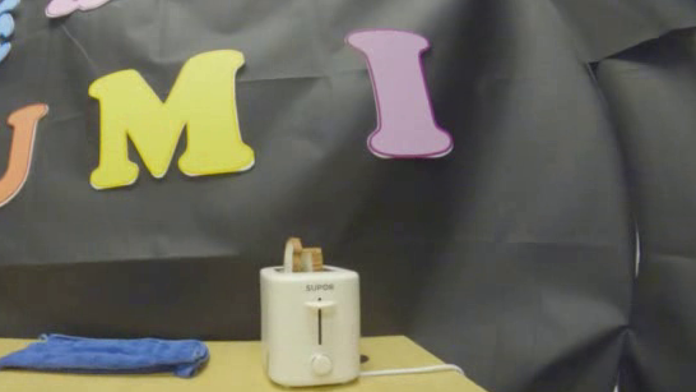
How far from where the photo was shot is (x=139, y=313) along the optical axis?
2.219 feet

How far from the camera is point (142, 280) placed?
0.687 meters

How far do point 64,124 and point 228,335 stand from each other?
671 mm

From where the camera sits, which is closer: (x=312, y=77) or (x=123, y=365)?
(x=123, y=365)

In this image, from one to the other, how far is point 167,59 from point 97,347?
0.699 metres

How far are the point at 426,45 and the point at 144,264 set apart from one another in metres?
0.747

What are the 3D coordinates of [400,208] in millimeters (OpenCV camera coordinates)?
(95, 22, 730)

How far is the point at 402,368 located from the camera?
562 mm

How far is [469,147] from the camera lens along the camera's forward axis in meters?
0.734

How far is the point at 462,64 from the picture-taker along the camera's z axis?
76.0cm

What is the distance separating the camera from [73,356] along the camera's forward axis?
1.527ft

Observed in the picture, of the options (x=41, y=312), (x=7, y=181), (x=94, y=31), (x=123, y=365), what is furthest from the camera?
(x=94, y=31)

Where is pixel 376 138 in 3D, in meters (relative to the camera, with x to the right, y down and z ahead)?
(0.056, -0.118, 0.727)

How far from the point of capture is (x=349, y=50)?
770 millimetres

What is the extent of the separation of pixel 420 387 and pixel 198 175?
1.881ft

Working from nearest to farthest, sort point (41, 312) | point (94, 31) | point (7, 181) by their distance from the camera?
point (41, 312) → point (7, 181) → point (94, 31)

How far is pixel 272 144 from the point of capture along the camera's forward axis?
75.0 centimetres

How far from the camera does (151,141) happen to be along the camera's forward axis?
0.759 m

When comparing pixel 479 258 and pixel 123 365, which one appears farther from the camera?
pixel 479 258

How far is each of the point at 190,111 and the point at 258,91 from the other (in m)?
0.144

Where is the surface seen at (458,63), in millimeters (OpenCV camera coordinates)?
(237, -309, 760)

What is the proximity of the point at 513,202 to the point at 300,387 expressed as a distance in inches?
20.69
